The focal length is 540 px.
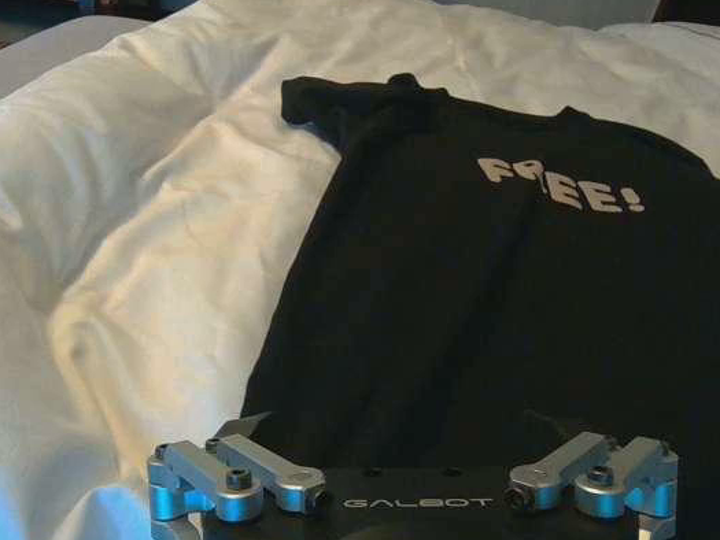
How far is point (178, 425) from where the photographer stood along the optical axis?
10.43 inches

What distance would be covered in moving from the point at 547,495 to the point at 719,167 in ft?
2.42

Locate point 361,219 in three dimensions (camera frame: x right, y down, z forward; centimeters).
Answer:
(0.1, -3.7, 40.9)

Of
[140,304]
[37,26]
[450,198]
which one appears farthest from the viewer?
[37,26]

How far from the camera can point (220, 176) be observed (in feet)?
1.50

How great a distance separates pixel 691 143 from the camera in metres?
0.76

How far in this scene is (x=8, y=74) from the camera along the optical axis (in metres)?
1.06

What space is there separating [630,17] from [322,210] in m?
3.69

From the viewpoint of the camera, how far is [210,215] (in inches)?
16.04

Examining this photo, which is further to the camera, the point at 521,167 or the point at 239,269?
the point at 521,167

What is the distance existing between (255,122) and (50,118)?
0.703 feet

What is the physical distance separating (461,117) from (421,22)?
62.0cm

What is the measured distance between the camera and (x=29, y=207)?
0.34 m

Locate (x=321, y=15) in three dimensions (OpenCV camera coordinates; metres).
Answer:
(-0.077, -0.513, 1.117)

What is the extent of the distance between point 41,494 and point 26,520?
11 millimetres

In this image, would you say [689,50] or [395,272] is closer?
[395,272]

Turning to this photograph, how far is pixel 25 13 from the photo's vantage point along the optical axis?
10.189 ft

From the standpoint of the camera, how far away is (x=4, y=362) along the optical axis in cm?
24.3

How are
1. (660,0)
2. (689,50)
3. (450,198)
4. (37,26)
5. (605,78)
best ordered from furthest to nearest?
(660,0) > (37,26) > (689,50) > (605,78) > (450,198)

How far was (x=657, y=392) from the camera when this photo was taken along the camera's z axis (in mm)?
308

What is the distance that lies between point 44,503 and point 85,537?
20mm

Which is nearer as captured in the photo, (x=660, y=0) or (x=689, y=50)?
(x=689, y=50)

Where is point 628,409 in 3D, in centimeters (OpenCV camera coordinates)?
(15.1, 7.8, 29.6)
